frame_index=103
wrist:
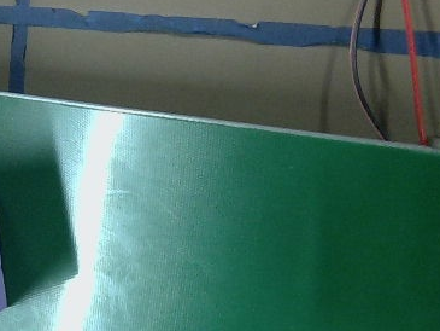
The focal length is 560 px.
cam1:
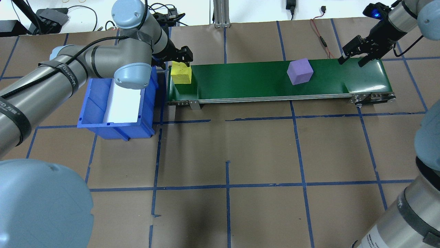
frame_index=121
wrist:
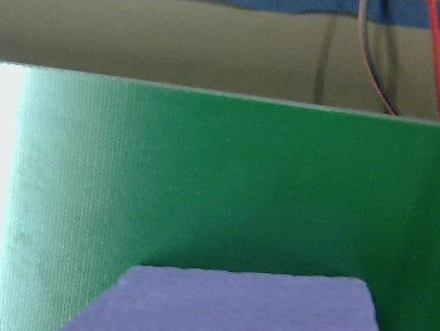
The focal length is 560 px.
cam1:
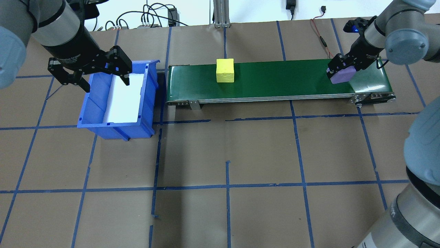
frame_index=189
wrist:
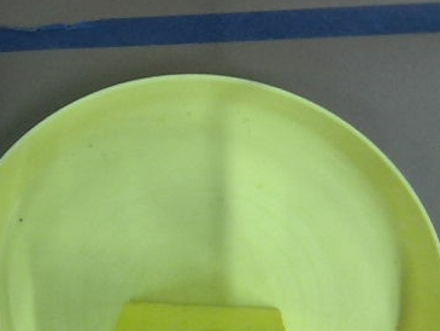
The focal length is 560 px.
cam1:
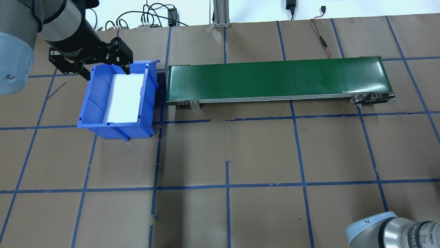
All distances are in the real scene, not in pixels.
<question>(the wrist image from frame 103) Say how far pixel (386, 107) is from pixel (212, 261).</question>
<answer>Just about 10.6 cm.</answer>
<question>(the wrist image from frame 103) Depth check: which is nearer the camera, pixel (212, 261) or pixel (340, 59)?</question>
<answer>pixel (212, 261)</answer>
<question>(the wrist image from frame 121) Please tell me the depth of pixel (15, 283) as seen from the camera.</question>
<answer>Estimated at 15.5 cm.</answer>
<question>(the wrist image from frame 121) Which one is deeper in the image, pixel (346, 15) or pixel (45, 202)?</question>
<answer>That would be pixel (346, 15).</answer>
